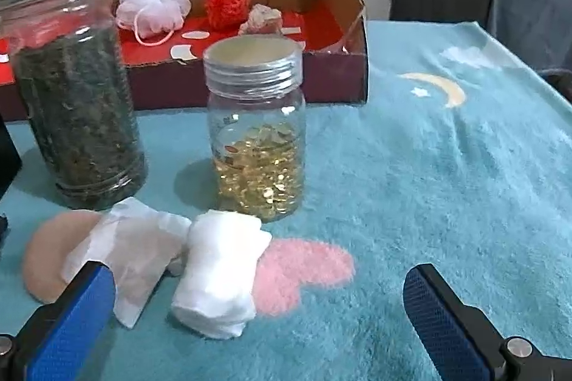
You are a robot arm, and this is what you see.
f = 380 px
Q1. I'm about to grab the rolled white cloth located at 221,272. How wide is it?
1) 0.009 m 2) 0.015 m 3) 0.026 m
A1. 3) 0.026 m

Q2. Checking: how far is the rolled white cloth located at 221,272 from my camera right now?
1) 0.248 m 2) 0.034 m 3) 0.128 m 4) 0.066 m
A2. 3) 0.128 m

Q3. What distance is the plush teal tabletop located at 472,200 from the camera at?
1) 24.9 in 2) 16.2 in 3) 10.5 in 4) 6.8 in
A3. 4) 6.8 in

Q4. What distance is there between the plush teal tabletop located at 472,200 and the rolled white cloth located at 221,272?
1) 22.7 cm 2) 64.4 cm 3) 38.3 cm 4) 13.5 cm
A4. 4) 13.5 cm

